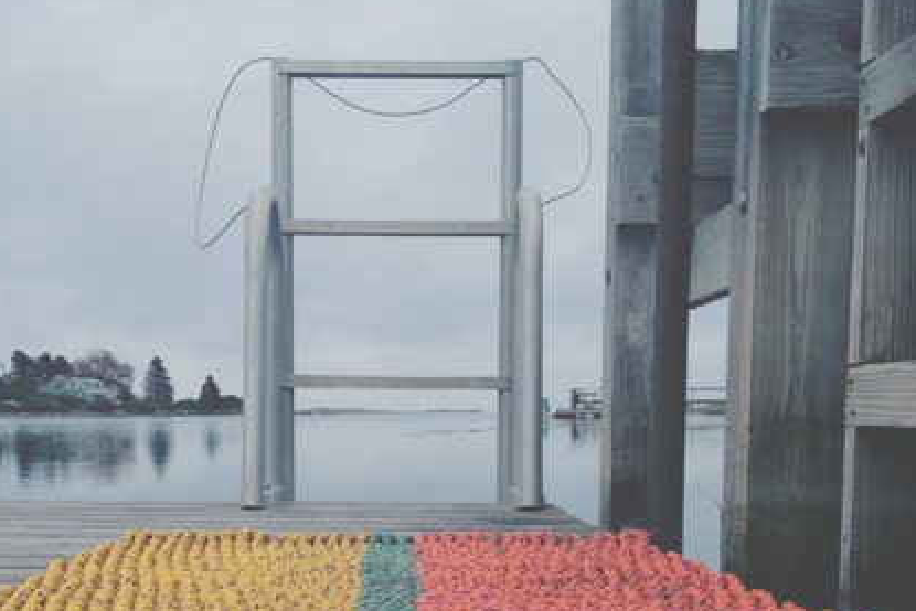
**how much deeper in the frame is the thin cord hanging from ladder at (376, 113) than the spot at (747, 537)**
Approximately 0.955 metres.

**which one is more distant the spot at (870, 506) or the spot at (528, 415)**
The spot at (528, 415).

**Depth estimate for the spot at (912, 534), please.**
Approximately 0.903 metres.

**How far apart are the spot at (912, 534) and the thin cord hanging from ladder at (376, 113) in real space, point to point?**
Approximately 1.304 metres.

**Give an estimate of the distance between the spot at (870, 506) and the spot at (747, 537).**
Approximately 0.124 metres.

